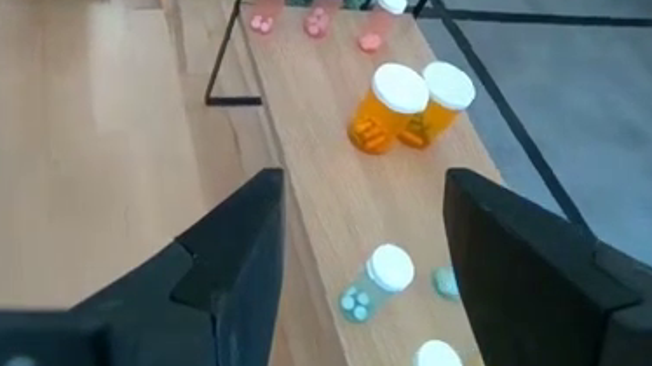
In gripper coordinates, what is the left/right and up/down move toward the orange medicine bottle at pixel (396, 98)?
5.8 cm right, then 9.1 cm down.

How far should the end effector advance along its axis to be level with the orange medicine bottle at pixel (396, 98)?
30.3 cm.

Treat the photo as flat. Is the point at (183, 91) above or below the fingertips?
Above.

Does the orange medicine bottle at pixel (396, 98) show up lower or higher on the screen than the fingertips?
Higher.

